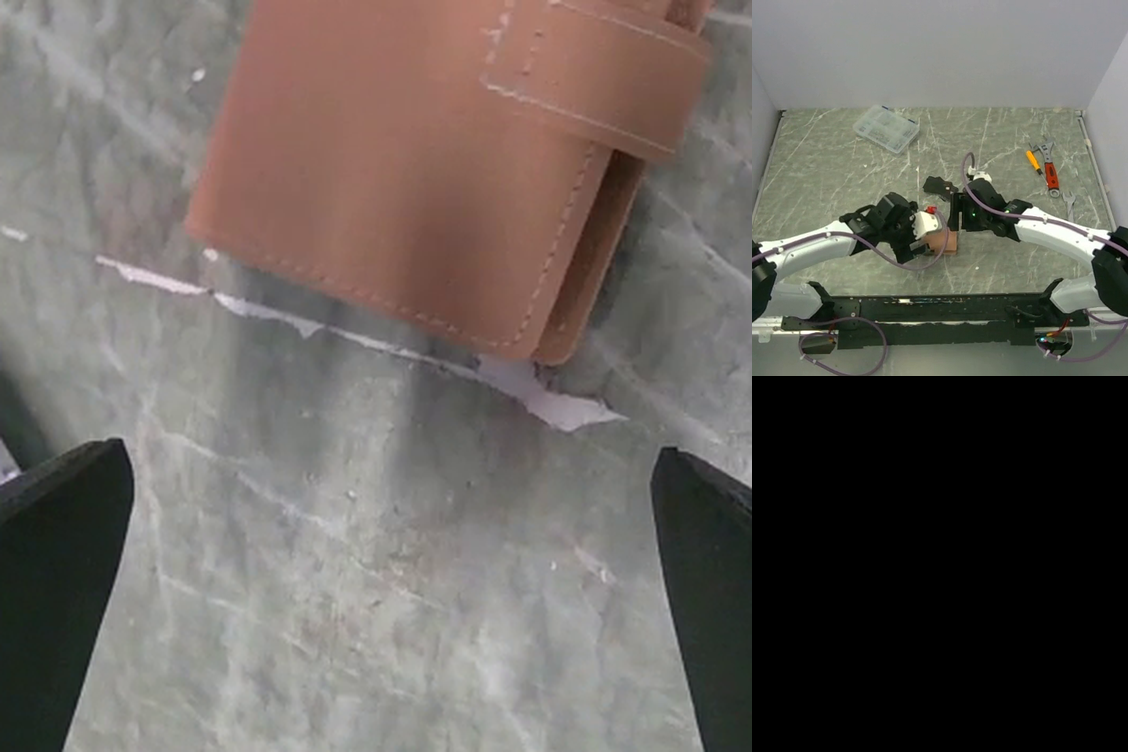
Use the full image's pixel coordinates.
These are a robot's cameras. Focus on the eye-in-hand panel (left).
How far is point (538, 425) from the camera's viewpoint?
7.47 inches

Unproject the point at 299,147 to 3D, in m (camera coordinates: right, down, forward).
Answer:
(-0.013, -0.041, 0.165)

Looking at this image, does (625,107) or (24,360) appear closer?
(625,107)

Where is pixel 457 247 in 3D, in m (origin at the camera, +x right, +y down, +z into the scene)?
(0.015, -0.023, 0.164)

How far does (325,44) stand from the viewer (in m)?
0.161

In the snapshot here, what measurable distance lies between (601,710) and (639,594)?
2.8 cm

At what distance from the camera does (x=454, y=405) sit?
19.2 cm

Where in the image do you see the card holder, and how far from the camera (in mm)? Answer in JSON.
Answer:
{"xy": [420, 55], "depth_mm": 159}

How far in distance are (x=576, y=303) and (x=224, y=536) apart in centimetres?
9.4

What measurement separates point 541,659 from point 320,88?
0.418ft

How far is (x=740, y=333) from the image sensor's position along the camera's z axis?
0.178 meters

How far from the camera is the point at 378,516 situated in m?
0.200

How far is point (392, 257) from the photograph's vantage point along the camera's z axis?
6.56 inches

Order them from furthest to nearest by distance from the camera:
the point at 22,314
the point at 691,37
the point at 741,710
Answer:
the point at 22,314, the point at 691,37, the point at 741,710

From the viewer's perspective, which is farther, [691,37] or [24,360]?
[24,360]

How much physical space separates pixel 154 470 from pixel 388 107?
9.7 centimetres

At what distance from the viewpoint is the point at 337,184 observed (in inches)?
6.49

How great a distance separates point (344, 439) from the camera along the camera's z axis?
0.198 metres
